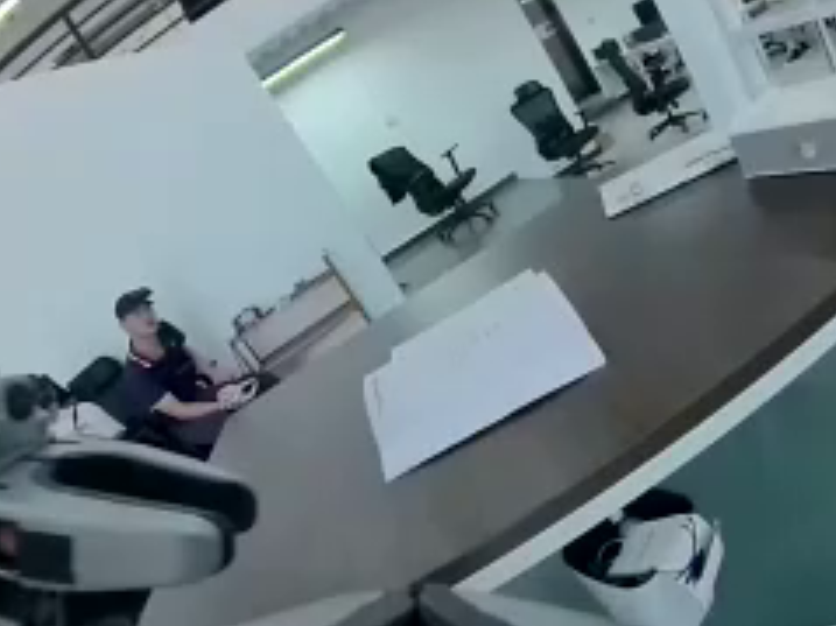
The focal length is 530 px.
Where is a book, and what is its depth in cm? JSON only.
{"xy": [484, 372], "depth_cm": 57.0}
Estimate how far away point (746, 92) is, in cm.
204.4
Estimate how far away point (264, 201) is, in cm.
284.8
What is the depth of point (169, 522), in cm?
18.3
